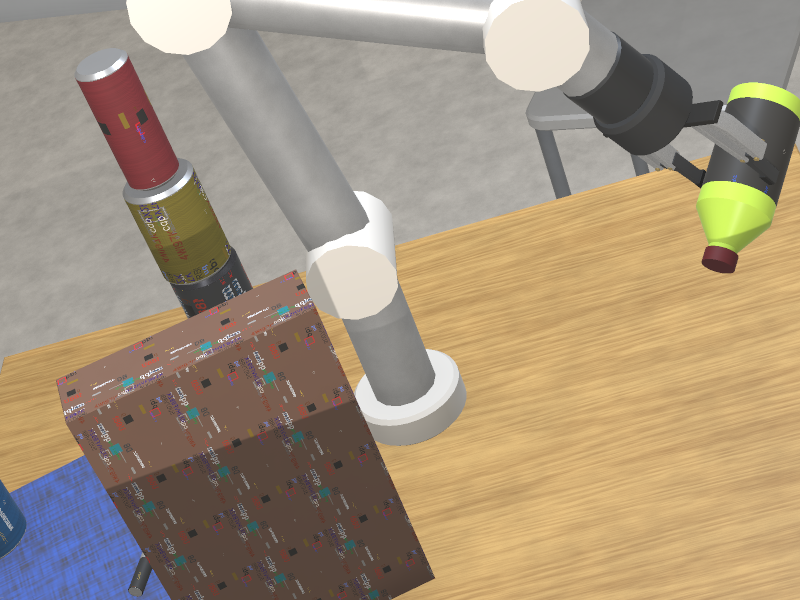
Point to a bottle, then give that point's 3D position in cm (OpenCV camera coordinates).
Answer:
(738,186), at (29.5, -9.9, 138.4)

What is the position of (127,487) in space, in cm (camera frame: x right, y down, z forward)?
(-21.1, 14.5, 122.7)

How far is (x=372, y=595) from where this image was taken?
1365mm

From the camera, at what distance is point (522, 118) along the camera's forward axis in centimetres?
360.1

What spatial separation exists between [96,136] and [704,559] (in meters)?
3.135

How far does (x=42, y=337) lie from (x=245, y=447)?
2.368m

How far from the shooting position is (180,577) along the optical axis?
4.229ft

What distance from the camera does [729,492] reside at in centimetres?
135.0

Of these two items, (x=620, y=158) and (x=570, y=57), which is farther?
(x=620, y=158)

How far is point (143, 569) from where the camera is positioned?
4.865ft

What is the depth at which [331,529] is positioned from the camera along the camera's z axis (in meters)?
1.312

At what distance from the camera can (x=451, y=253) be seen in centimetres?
174.5

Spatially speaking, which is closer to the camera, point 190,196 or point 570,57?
point 570,57

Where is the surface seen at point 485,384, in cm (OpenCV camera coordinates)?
(8.4, 8.3, 155.7)

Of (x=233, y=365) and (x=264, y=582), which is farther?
(x=264, y=582)

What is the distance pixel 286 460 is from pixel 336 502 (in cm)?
6.6

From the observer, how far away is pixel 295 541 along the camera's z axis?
130.7 centimetres

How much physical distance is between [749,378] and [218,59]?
1.843 feet
